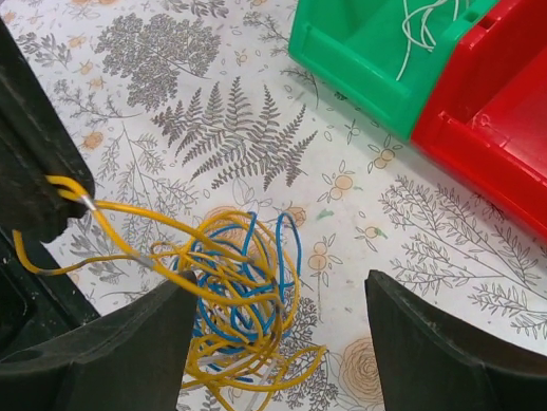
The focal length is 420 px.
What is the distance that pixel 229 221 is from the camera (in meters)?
0.318

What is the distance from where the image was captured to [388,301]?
4.77 inches

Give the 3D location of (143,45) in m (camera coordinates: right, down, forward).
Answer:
(-0.130, -0.159, 0.426)

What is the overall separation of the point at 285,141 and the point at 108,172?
0.550ft

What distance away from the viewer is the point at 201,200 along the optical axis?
33.6 centimetres

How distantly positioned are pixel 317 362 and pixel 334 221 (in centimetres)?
9.6

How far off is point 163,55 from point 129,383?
1.245 ft

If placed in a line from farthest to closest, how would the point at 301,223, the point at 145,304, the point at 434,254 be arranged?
the point at 301,223
the point at 434,254
the point at 145,304

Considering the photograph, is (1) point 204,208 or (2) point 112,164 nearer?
(1) point 204,208

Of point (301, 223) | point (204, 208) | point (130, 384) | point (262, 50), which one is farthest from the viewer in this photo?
point (262, 50)

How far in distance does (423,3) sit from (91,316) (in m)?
0.365

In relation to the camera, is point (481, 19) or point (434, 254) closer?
point (481, 19)

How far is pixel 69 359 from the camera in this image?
0.070m

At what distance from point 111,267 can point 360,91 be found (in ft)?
0.780

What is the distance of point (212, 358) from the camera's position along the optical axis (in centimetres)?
27.1

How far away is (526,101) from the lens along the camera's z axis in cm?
27.6

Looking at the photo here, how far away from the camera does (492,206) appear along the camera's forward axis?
0.261 metres

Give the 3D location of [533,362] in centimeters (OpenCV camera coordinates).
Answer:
(4.5, 2.7, 6.8)

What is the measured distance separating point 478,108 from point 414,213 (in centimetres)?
8.2

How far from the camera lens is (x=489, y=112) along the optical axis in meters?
0.279

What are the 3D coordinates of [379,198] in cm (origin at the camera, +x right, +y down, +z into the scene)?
(7.4, -0.5, 28.8)

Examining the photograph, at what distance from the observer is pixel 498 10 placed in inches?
8.63

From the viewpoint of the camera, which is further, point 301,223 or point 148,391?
point 301,223
